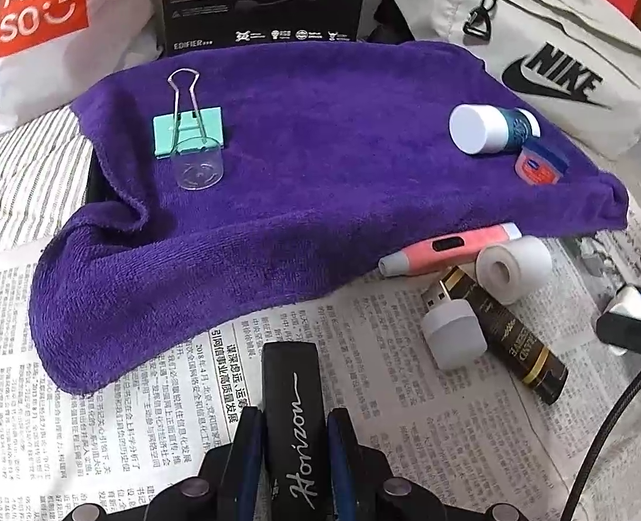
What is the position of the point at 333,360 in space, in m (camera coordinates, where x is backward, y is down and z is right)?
(-0.137, 0.039, 0.005)

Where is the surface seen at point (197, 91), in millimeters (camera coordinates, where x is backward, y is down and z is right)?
(-244, -134, -89)

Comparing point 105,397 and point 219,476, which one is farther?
point 105,397

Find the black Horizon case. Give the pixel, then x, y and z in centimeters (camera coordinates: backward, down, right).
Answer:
(298, 448), at (-10.1, 5.8, -0.6)

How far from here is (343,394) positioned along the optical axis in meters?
0.128

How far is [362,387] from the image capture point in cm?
13.0

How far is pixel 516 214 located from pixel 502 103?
17.5 cm

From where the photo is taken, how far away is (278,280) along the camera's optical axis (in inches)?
5.50

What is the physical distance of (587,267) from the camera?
0.646ft

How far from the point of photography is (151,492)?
0.094 metres

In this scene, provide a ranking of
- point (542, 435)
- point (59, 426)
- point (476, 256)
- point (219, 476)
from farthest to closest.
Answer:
point (476, 256), point (542, 435), point (59, 426), point (219, 476)

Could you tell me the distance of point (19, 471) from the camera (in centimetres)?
8.5

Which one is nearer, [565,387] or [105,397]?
[105,397]

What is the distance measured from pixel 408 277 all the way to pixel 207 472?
12.3cm

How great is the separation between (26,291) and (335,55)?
11.25 inches

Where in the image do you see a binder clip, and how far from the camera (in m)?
(188, 129), 0.197 m

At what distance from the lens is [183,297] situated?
125mm

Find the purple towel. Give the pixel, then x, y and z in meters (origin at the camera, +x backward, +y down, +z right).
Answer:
[329, 179], at (-0.197, -0.045, 0.005)

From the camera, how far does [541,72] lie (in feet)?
0.977

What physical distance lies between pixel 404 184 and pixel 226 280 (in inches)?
4.87
